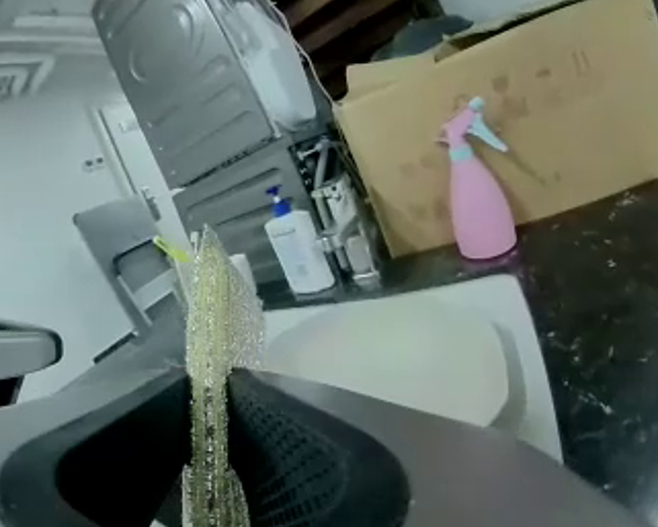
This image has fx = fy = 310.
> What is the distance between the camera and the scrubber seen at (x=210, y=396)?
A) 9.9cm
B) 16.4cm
A
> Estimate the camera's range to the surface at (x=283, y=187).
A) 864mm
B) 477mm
A
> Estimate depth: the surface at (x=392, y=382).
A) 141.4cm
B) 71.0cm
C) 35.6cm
C
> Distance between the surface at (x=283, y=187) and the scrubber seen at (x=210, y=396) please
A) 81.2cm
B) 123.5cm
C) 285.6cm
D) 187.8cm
A
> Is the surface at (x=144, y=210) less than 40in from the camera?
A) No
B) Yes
A
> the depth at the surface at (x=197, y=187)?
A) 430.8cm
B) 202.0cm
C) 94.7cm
C
